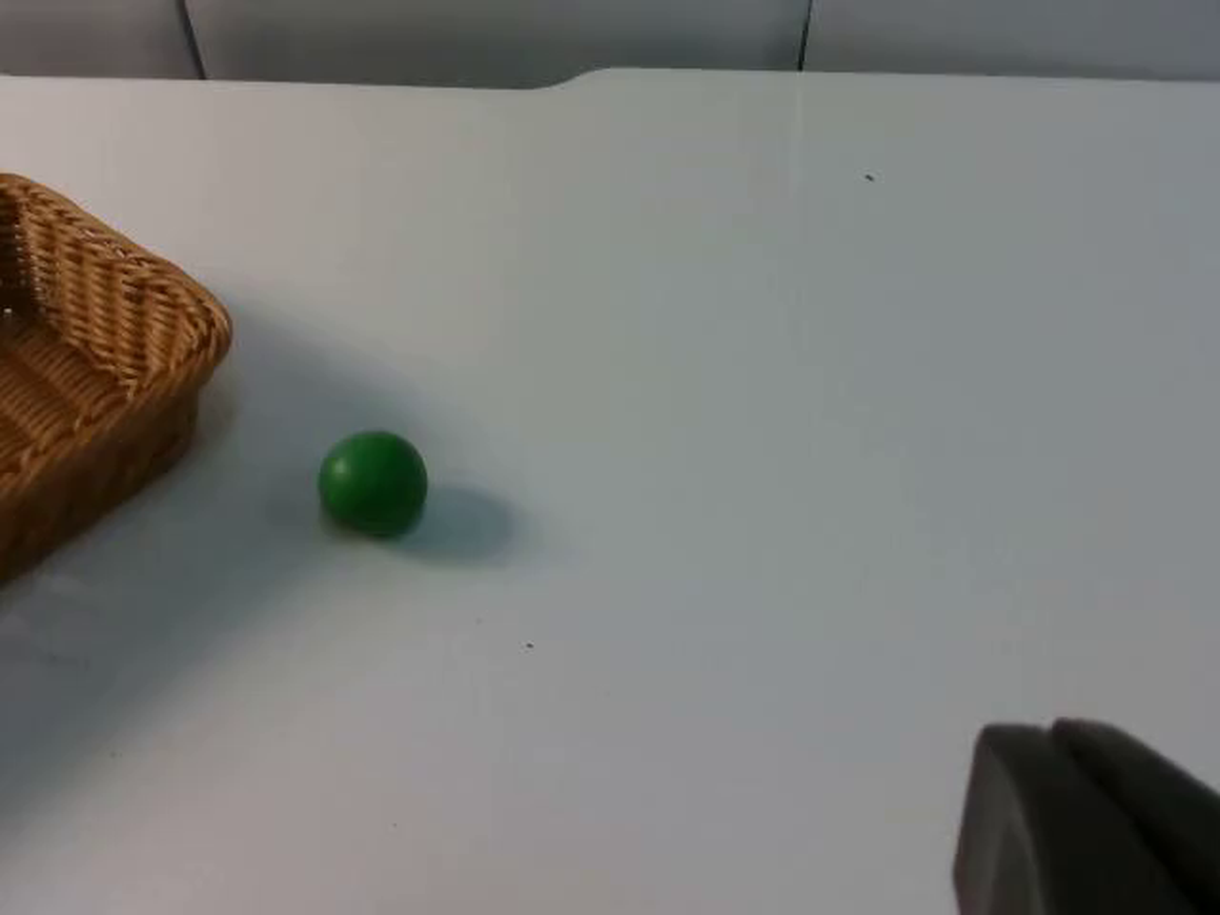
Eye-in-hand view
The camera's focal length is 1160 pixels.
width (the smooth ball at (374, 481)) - 4.5 cm
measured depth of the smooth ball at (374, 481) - 47.7 cm
